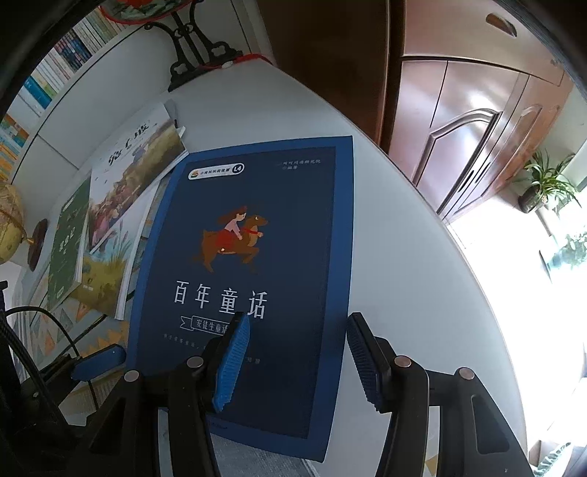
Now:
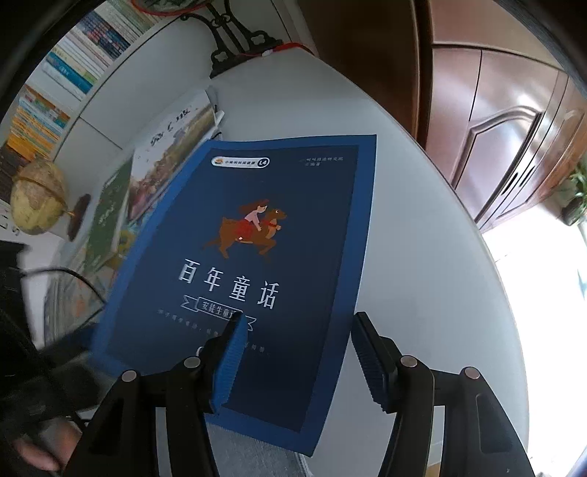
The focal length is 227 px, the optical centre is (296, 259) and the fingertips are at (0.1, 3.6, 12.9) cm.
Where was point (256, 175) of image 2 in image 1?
[232, 182]
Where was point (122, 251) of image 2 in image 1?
[86, 280]
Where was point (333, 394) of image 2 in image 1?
[336, 398]
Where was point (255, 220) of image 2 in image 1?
[235, 229]
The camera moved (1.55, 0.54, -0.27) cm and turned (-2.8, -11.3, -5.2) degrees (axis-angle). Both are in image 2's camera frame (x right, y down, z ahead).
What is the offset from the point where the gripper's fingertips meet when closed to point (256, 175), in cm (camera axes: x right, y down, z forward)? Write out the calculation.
Same point in image 1: (232, 182)
Lens distortion: too large to triangulate
Depth: about 17.1 cm
Right of the camera: about -3.2 cm
Down from the camera: about -6.8 cm
From the fingertips = (right, down, depth) - fingertips = (-3.2, -6.8, 17.1) - (0.1, 3.6, 12.9) = (-3.3, -10.4, 4.2) cm
Is that point where the fingertips would close? no
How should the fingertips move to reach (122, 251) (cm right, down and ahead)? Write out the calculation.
Same point in image 1: (86, 280)
Lens distortion: too large to triangulate
Depth: about 22.4 cm
Right of the camera: about -21.9 cm
Down from the camera: about -1.1 cm
From the fingertips = (right, down, depth) - fingertips = (-21.9, -1.1, 22.4) - (0.1, 3.6, 12.9) = (-22.0, -4.7, 9.5) cm
Is that point where the fingertips would close? no
